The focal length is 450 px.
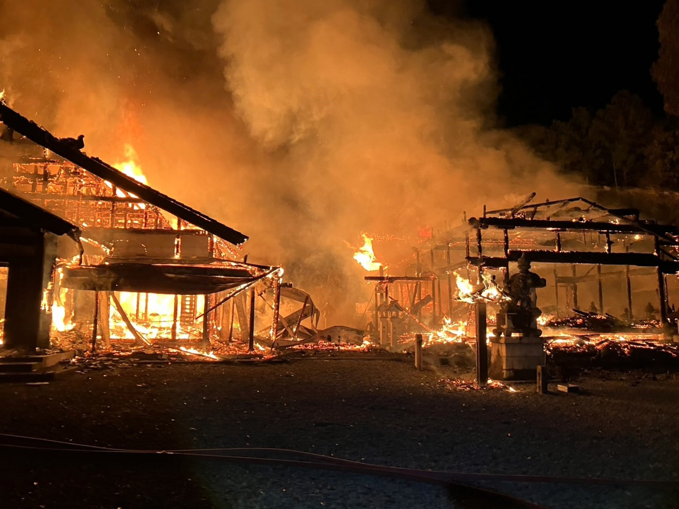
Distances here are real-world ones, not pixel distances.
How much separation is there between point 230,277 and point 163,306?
28.5ft

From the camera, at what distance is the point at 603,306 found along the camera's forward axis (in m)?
25.4

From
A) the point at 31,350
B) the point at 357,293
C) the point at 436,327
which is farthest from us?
the point at 357,293

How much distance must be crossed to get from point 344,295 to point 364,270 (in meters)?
3.51

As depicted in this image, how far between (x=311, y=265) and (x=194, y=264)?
966 inches

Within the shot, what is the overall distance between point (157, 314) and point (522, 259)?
15439 mm

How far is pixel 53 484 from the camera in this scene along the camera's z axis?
159 inches

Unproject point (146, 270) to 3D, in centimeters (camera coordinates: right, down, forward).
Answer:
(-558, 45, 1312)

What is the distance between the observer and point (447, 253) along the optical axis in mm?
21172

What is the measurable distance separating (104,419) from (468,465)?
4848 mm

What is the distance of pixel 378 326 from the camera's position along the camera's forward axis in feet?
69.8

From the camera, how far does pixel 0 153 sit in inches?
704

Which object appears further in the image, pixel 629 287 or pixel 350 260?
pixel 350 260

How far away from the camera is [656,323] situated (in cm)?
1628

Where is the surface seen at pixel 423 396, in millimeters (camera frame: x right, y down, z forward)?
(1639, 2766, 8852)

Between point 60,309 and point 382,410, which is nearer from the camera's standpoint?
point 382,410

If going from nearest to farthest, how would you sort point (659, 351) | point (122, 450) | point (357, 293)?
point (122, 450) < point (659, 351) < point (357, 293)

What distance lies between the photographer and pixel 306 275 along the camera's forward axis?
38.5 metres

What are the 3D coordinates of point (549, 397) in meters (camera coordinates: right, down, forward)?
(4.15, 2.83, 8.95)

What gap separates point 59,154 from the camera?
16.3 metres

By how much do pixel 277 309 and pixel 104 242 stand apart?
24.3 feet

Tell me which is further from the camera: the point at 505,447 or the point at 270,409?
the point at 270,409

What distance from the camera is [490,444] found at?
5852 millimetres
